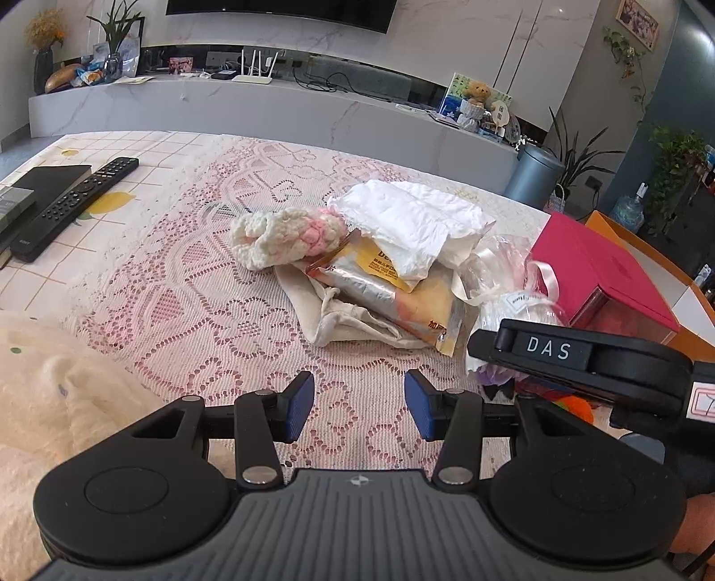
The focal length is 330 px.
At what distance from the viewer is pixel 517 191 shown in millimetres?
1582

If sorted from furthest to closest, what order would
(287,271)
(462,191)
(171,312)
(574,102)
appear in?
(574,102) → (462,191) → (287,271) → (171,312)

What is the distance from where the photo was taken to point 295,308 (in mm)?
245

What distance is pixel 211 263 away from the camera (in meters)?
0.262

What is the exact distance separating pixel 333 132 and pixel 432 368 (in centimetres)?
154.9

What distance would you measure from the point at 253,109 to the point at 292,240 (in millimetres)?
1533

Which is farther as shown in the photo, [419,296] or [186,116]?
[186,116]

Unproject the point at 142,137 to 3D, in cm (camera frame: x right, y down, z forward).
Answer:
(-35.9, -26.9, 41.9)

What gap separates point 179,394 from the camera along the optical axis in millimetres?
176

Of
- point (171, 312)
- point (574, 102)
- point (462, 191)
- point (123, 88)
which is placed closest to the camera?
point (171, 312)

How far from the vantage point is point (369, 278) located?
0.242 metres

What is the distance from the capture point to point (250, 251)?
23.2 cm

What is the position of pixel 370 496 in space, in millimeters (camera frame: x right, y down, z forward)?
(2, 38, 57)

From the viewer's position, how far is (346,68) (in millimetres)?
1473

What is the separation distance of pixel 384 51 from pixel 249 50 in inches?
27.68

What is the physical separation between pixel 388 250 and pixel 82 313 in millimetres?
241

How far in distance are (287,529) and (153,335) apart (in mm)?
197

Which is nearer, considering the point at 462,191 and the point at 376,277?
the point at 376,277

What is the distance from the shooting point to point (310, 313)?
0.243 m

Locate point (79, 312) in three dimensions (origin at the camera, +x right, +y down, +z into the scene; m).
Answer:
(-0.212, 0.009, 0.187)

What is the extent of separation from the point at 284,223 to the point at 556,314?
0.198m

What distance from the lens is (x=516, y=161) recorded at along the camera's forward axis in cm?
160.0

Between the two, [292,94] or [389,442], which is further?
[292,94]
